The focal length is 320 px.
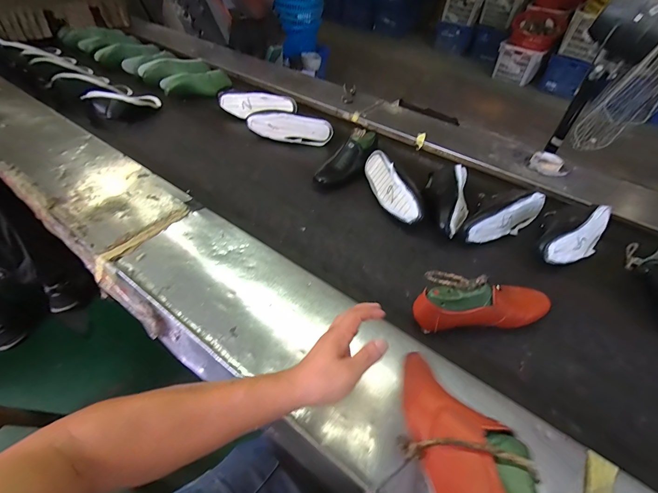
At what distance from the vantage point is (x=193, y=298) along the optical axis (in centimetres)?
57.8

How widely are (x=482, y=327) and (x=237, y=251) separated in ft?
1.634

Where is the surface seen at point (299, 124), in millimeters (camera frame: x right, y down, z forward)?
(-97, -399, 1054)

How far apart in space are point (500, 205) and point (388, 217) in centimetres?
26.1

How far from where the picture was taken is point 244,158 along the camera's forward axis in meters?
0.948

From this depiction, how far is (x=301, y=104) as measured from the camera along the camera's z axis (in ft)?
4.238

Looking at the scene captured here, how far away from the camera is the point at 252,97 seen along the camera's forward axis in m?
1.150

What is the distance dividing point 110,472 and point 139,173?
734mm

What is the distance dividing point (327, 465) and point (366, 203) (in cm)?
60.1

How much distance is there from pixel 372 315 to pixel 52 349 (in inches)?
55.91

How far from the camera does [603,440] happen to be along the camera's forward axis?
19.26 inches

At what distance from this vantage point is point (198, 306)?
1.859 ft

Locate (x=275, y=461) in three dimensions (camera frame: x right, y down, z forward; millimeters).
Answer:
(-94, 376, 566)

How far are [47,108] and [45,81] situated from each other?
0.305 metres

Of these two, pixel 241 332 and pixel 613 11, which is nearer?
pixel 241 332

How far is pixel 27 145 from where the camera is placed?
916mm

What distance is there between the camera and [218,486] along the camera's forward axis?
53.2cm

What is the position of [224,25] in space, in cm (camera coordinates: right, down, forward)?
(-64.6, -137.0, 200.3)

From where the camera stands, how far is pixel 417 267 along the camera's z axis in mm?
728

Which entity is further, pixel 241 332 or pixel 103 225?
pixel 103 225

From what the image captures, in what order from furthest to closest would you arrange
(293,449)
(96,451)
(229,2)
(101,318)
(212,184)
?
(229,2) > (101,318) > (212,184) > (293,449) > (96,451)

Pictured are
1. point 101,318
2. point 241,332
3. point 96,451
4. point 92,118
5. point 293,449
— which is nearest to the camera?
point 96,451

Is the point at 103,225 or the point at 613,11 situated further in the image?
the point at 613,11
